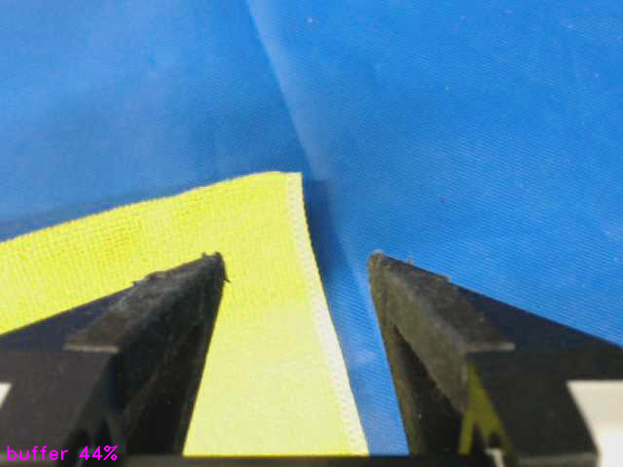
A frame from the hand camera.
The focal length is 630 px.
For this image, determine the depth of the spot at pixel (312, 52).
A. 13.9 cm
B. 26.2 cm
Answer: B
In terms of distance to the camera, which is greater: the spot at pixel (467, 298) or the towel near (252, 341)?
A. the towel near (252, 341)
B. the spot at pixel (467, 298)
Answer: A
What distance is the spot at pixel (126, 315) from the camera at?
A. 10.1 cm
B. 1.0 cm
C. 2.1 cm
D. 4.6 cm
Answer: A
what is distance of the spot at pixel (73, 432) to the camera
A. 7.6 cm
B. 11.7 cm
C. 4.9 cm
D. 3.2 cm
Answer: A
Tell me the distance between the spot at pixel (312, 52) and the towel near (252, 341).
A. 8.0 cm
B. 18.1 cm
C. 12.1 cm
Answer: C
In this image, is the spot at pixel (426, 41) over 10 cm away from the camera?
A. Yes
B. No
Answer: A
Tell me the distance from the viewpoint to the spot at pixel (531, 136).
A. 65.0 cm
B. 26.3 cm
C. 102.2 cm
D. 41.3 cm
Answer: B
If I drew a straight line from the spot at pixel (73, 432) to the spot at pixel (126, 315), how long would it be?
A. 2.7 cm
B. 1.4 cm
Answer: A
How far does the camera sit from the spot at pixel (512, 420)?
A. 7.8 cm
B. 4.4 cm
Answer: A
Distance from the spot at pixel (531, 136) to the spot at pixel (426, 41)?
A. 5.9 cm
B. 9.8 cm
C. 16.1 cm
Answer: A
